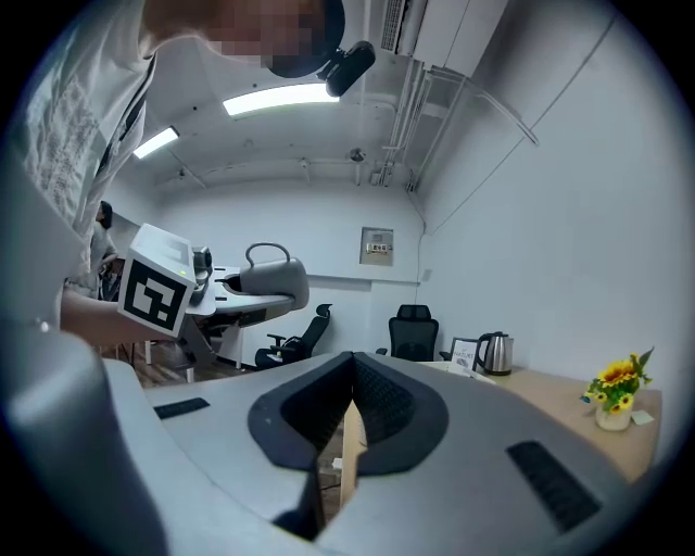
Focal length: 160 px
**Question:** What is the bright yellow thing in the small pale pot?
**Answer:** It's a bunch of sunflowers.

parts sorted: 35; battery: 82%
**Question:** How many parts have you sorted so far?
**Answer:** 35 parts.

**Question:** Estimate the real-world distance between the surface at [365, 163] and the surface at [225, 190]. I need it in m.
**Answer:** 2.69 metres

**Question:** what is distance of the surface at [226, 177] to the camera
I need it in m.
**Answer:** 2.39 metres

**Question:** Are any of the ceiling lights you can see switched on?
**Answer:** Yes, they are.

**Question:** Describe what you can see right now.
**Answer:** I see a white-walled room with office chairs, a wooden table along the right wall, a person holding another gripper device on the left, and my own gripper jaws in front.

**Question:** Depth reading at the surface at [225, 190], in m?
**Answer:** 2.56 metres

